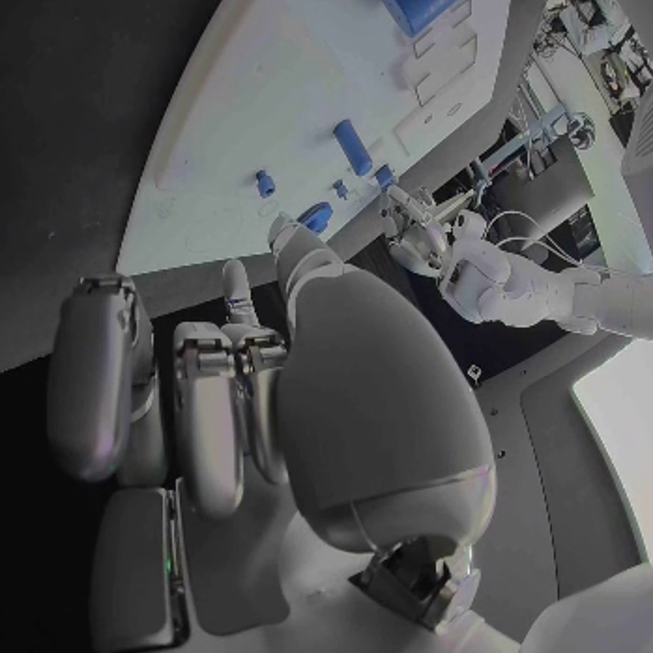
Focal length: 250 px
Estimate the distance between the camera and point x=231, y=191. [centimetres] Leave out the unit. -> 16.8
Which is nearer in depth, point x=330, y=186 or point x=330, y=68? -> point x=330, y=68
Tell me the distance from the camera to point x=330, y=169. [centimetres] Leave out the unit. -> 25.3
Can you estimate how far point x=330, y=186 is from point x=330, y=169, in centimetres? Leave out the unit. -> 3.6
